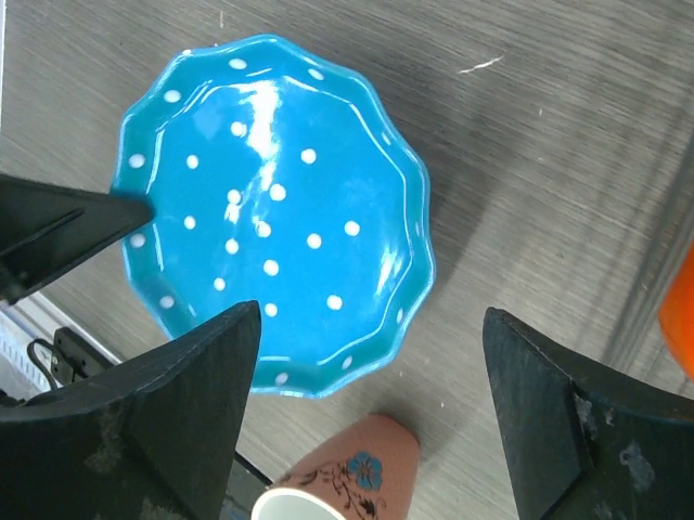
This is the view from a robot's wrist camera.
From the viewpoint of this photo, the pink floral mug near [349, 482] is 26.1 cm away.
The distance from the camera to the surface at [248, 87] is 24.9 cm.
The depth of the surface at [398, 115] is 28.2 cm.
From the surface at [514, 455] to the blue white-dotted plate near [273, 217] it is 18.8 cm.
Along the depth axis, the surface at [387, 141] lies beyond the surface at [514, 455] by 10.7 cm.
The blue white-dotted plate near [273, 217] is at a depth of 26.6 cm.
